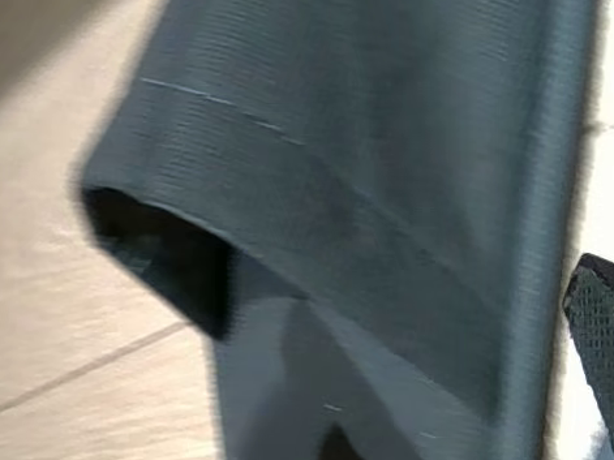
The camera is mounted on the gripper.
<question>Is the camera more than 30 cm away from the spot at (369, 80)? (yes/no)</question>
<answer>No</answer>
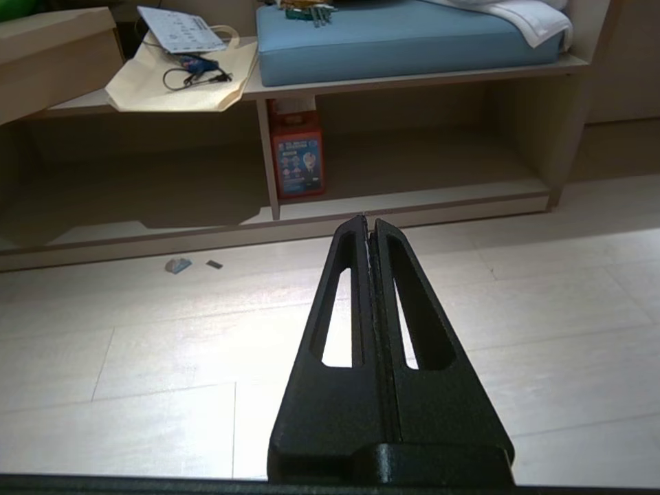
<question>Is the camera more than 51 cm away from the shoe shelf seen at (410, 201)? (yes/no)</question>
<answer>Yes</answer>
